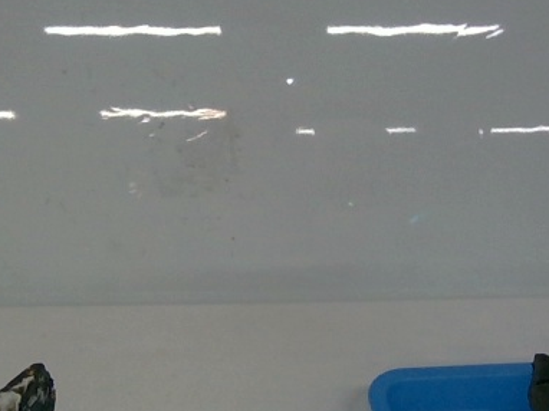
What is the true 3D distance from point (32, 200) to point (155, 311)? Reply in plain English.
It's about 174 millimetres.

How far is point (155, 311) from me, looking through this camera? Reply in plain English.
Estimated at 589 millimetres.

Tell me the distance from the viewpoint to point (32, 200). Reply in plain English.
About 599 millimetres.

From where this photo was taken, how far away is point (542, 122)? Reply in plain English.
I'd say 631 millimetres.

Work out how far point (411, 78) is from the camera's viewpoint. Reply in plain English.
Approximately 613 millimetres.

